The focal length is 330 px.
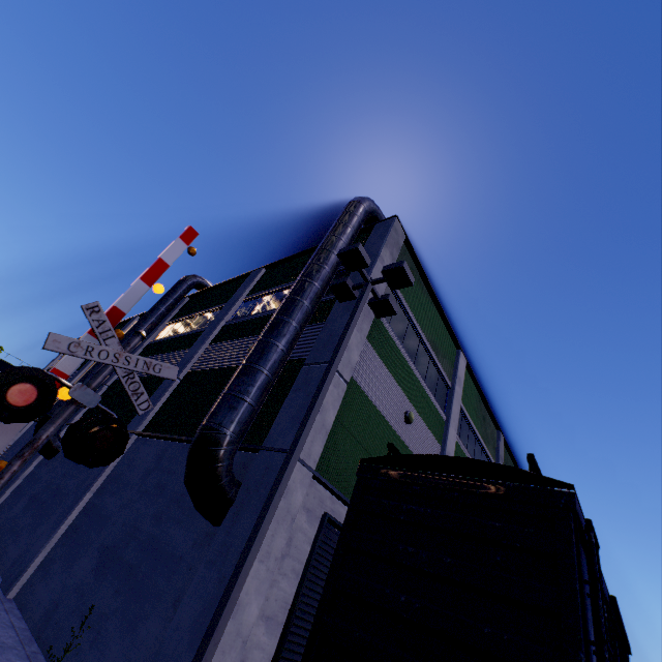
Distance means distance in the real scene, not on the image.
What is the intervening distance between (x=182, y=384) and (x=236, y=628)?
922 centimetres

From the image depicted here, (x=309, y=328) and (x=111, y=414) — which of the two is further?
(x=309, y=328)

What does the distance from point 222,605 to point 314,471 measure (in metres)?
3.13

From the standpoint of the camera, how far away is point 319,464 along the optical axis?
8.06 metres

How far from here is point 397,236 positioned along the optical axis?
12953mm

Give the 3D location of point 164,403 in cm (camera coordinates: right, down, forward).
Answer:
(-642, 282, 1280)

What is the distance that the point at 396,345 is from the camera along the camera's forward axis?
39.7ft

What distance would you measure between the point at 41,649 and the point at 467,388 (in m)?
17.7

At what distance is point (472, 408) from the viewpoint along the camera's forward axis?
59.2ft

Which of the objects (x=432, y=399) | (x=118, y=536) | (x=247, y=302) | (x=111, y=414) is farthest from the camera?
(x=247, y=302)

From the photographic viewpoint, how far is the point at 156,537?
7.75m

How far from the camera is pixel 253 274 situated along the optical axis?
1795 cm

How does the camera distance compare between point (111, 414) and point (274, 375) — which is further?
point (274, 375)

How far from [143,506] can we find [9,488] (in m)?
11.5

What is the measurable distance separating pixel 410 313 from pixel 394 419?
14.4 feet

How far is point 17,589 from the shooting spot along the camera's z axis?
920cm

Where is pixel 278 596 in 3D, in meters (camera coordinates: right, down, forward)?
(-1.05, 5.33, 6.64)

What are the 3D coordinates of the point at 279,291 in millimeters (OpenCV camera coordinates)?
(-2320, -1805, 15000)

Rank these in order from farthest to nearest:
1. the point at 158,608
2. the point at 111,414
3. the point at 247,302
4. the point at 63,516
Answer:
1. the point at 247,302
2. the point at 63,516
3. the point at 158,608
4. the point at 111,414

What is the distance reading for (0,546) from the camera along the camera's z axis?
462 inches

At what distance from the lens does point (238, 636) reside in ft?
18.5

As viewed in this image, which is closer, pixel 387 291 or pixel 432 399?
pixel 387 291

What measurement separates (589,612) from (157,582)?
743cm
